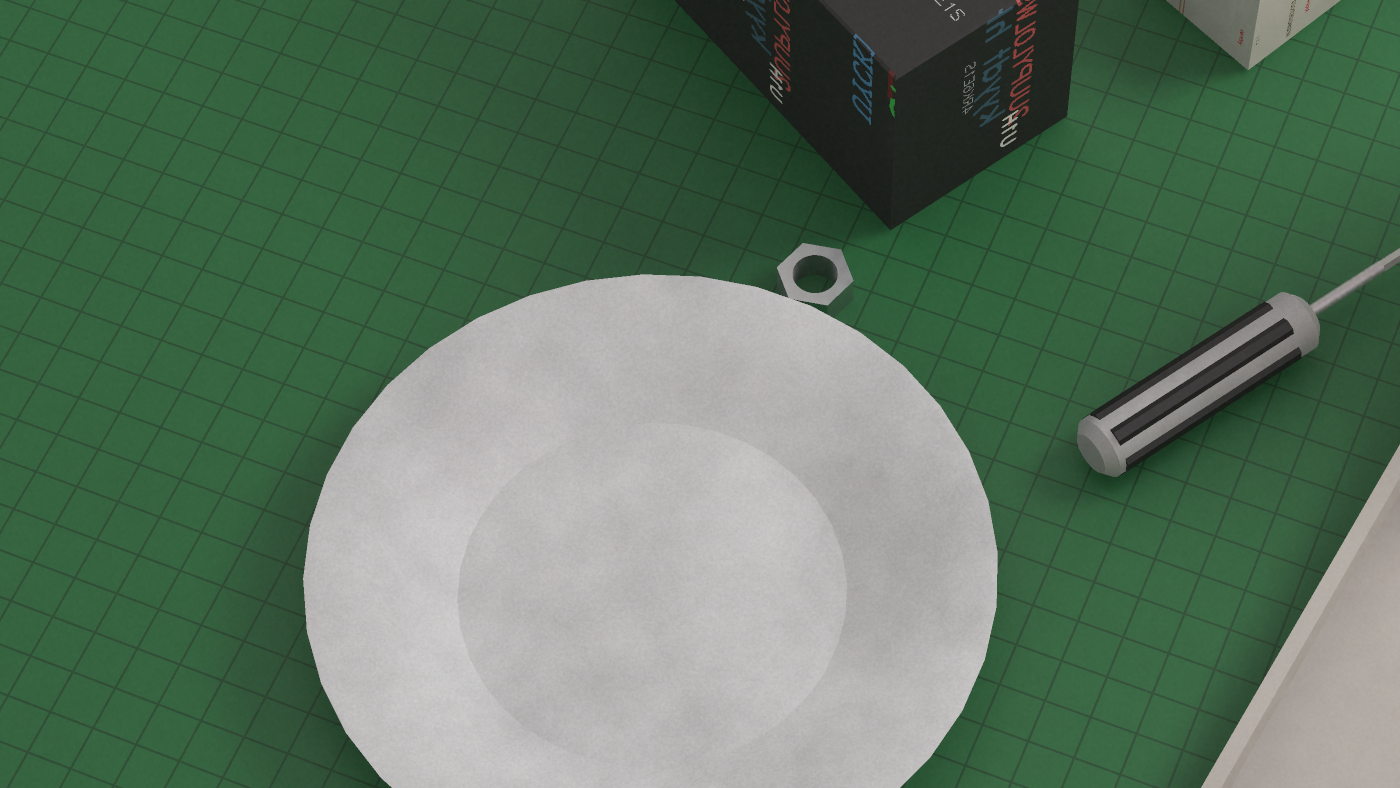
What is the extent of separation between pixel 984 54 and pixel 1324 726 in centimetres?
20.7

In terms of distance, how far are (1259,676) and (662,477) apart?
0.563 feet

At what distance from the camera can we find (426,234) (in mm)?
1096

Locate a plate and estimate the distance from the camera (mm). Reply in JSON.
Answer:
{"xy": [651, 551], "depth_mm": 1036}

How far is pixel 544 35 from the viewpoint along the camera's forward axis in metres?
1.132

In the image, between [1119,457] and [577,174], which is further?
[577,174]

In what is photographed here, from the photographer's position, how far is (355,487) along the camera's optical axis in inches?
40.73

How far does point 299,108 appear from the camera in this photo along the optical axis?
1121mm

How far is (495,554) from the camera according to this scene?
103.7cm

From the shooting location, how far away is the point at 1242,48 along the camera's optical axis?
1114mm

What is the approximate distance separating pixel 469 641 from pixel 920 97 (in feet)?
0.637

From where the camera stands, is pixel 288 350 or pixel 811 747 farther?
pixel 288 350

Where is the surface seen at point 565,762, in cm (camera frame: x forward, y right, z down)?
(100.2, -3.6, 9.7)

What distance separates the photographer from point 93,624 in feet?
3.389

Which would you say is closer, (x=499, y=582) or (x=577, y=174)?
(x=499, y=582)

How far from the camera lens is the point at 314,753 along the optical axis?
101.1 cm

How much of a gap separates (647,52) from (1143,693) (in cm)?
25.3

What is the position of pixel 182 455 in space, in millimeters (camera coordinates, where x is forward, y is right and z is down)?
(1060, -145, 17)

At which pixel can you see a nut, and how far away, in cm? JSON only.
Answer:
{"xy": [817, 265], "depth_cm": 108.2}
